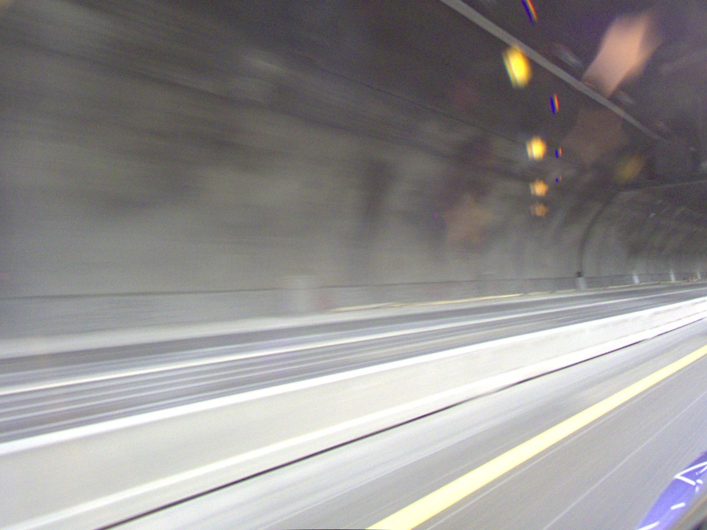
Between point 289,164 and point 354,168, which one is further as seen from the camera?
point 354,168

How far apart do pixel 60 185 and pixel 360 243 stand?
8.29 m

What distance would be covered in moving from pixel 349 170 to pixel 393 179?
1938 mm

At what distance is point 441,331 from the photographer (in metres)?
9.58

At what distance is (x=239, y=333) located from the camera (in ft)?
29.4

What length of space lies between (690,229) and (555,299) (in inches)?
1162

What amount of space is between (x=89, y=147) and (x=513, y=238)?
17.5 metres

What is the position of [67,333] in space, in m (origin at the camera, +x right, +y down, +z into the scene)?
(-5.59, 1.29, 8.39)

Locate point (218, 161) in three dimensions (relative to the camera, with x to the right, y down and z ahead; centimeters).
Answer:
(-317, -233, 1018)

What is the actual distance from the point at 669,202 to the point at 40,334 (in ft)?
116

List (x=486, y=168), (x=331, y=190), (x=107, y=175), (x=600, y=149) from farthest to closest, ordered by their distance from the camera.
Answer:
(x=600, y=149)
(x=486, y=168)
(x=331, y=190)
(x=107, y=175)

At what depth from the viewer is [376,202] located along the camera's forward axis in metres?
14.0

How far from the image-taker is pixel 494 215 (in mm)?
18785

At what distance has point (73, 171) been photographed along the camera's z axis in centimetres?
843

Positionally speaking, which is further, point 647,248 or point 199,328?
point 647,248

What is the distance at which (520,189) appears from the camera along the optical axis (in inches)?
743

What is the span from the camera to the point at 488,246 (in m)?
19.2

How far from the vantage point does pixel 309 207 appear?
12.4 m

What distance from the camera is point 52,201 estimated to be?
27.5 feet

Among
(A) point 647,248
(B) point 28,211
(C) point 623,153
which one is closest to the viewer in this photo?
(B) point 28,211

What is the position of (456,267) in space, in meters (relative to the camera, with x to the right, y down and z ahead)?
(4.08, 0.11, 17.64)

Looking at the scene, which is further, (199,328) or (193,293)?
(193,293)

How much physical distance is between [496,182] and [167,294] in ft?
42.8
